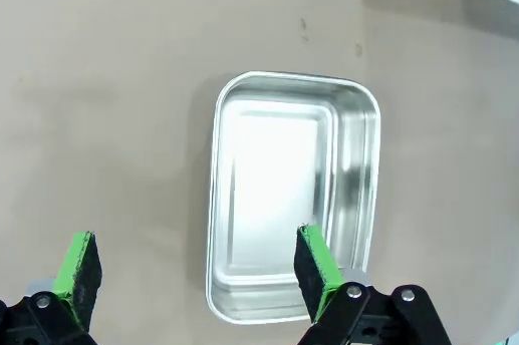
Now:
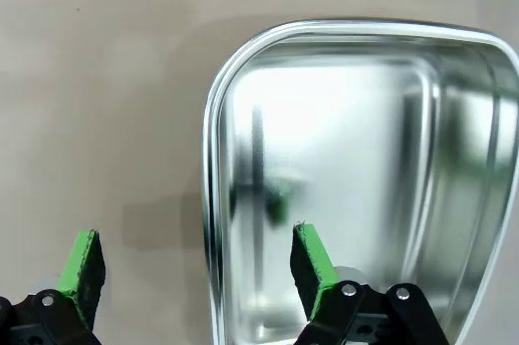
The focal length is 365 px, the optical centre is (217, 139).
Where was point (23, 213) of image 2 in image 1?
[97, 167]
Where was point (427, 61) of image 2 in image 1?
[329, 103]
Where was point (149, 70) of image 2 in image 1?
[183, 96]
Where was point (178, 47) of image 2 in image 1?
[199, 87]
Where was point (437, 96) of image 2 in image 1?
[338, 125]
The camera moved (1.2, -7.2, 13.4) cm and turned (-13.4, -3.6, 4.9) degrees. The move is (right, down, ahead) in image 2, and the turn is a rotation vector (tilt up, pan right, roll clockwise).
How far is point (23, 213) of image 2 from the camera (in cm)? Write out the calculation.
Same point in image 1: (97, 167)
Lens distortion: too large to triangulate
Depth by eye ~ 15.5 cm
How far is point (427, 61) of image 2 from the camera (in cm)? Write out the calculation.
Same point in image 1: (329, 103)
Lens distortion: too large to triangulate
Depth by eye ~ 15.1 cm
